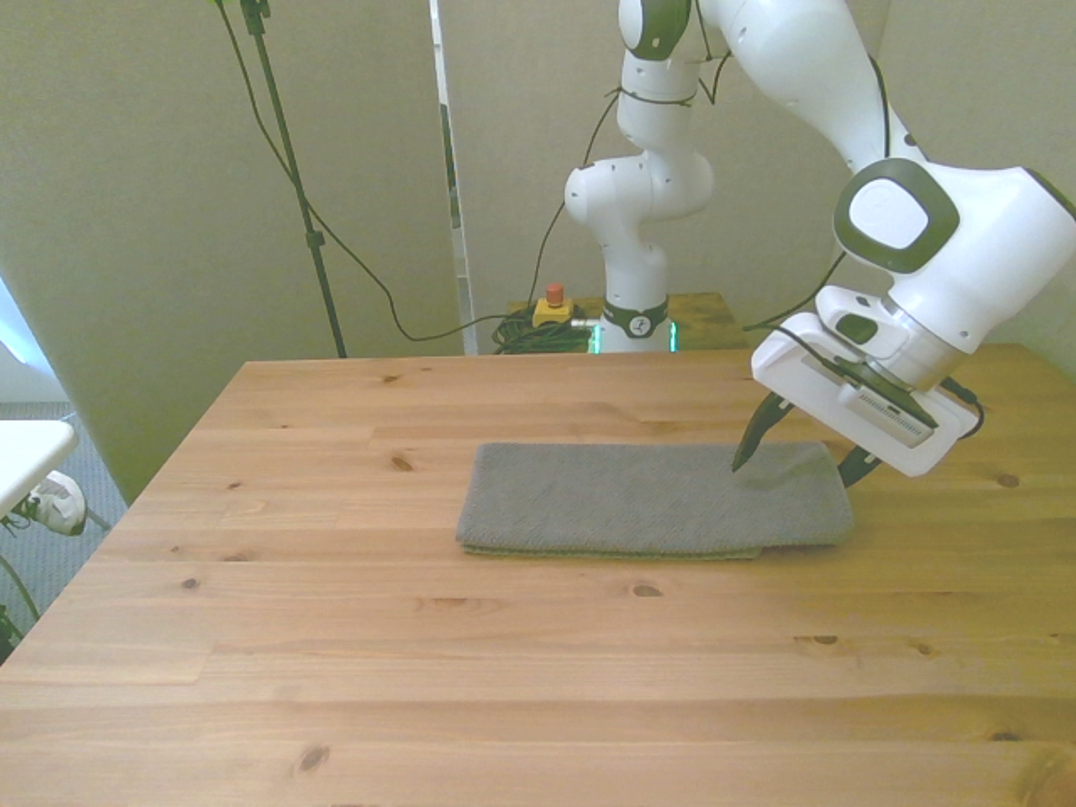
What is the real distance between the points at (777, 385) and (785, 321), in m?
0.060
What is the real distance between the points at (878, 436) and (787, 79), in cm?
36.3
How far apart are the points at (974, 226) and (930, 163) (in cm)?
7.3
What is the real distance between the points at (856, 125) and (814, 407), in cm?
30.8
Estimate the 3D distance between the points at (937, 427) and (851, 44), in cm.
37.6
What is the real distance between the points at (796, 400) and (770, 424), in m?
0.036
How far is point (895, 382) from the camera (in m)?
0.580
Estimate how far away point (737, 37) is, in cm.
67.5
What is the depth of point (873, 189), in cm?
56.5
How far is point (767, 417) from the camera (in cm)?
64.4
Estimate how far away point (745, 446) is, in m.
0.663
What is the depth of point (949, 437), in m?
0.603
